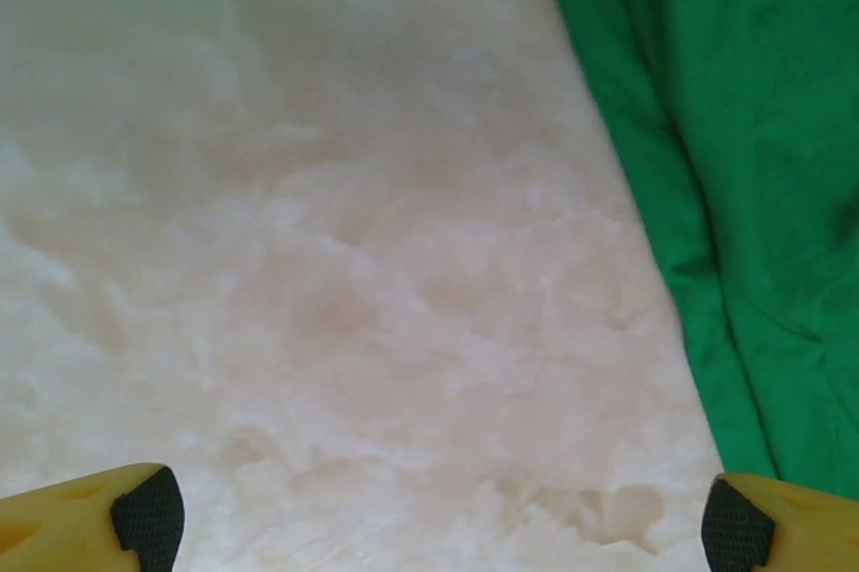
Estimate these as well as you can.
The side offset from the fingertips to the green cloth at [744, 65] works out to 12.4 cm to the right.
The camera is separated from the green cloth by 22.9 cm.
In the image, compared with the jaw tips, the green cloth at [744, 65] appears higher.
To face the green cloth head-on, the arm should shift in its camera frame up.
